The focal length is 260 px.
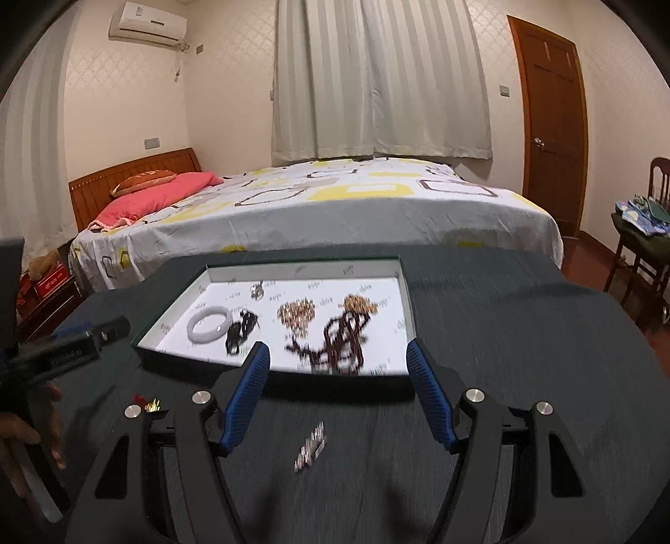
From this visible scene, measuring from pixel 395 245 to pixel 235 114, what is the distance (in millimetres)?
2039

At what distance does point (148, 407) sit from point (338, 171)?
119.1cm

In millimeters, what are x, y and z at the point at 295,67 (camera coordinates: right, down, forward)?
(-321, -1615, 1413)

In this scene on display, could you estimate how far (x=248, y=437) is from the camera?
0.178 metres

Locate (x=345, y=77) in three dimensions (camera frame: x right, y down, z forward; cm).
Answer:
(4.9, -146.8, 142.0)

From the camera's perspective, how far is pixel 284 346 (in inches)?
10.75

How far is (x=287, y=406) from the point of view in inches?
8.12

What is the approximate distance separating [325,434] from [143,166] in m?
2.107

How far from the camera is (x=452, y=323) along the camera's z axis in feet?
0.906

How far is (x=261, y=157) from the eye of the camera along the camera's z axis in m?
1.886

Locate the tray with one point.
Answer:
(408, 293)

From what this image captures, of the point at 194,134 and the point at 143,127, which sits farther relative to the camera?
the point at 194,134

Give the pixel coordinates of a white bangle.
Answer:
(209,324)

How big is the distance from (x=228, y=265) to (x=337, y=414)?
312 mm

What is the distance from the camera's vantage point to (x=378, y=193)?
1.877 feet

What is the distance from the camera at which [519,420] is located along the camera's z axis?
61 millimetres

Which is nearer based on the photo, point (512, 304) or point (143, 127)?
point (512, 304)

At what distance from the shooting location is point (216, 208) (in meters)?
0.751

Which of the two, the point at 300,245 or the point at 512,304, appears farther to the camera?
the point at 300,245
